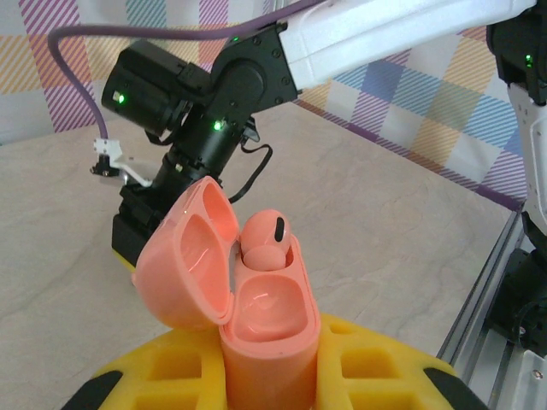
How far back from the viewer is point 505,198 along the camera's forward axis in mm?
726

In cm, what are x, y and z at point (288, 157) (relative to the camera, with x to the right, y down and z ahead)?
(4.0, -9.9, 68.4)

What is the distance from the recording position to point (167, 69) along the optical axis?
28.2 centimetres

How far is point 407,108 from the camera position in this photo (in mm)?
796

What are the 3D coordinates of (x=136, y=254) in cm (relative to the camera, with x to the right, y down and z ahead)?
(-13.4, 4.9, 33.8)

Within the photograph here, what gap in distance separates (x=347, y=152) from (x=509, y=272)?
1.232 feet

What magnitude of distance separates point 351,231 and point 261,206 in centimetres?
15.0

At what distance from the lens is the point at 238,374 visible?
65 mm

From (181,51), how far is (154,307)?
2.673ft

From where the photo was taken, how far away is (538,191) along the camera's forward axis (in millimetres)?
355

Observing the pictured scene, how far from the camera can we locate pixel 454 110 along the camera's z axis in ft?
2.39

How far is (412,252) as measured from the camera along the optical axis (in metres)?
0.52

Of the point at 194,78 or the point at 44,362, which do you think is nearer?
the point at 194,78

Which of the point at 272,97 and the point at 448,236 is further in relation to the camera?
the point at 448,236

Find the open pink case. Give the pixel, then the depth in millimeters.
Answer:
[272, 320], 72 millimeters

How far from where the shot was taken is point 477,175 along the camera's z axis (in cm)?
74.8

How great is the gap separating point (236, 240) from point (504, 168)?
80.1 cm

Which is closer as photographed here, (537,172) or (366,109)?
(537,172)
